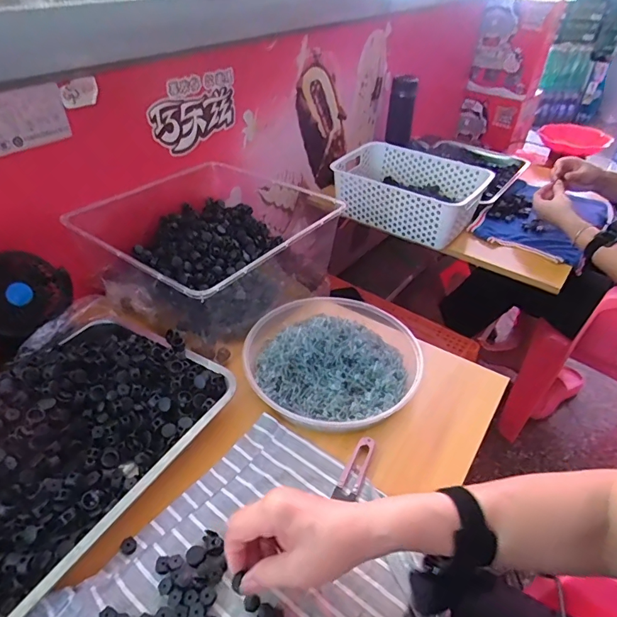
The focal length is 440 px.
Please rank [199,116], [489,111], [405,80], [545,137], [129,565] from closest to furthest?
[129,565]
[199,116]
[405,80]
[545,137]
[489,111]

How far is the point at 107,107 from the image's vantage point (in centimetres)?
61.2

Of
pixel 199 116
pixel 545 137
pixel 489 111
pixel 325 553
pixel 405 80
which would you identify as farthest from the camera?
pixel 489 111

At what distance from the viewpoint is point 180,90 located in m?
0.69

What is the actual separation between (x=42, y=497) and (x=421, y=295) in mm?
1153

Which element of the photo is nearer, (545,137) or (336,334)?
(336,334)

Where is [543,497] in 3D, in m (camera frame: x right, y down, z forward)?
(0.188, 0.151, 0.349)

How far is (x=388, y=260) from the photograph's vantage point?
1.65 meters

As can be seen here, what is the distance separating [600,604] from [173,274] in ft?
2.16

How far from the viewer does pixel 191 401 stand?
1.663ft

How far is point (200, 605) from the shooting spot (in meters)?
0.37

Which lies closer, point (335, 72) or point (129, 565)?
point (129, 565)

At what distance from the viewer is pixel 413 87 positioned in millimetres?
1144

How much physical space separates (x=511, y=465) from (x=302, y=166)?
0.92m

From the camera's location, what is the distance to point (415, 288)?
1.37 m

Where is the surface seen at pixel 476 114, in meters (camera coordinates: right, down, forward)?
(0.639, -0.736, 1.719)

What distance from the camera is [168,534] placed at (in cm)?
41.7

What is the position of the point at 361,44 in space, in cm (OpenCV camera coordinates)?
(12.1, -59.8, 102.9)

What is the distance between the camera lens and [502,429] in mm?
1181

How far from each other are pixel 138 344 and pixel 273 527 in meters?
0.31

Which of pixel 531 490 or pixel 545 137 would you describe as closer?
pixel 531 490

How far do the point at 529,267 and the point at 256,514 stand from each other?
761mm

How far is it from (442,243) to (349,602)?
0.70 meters
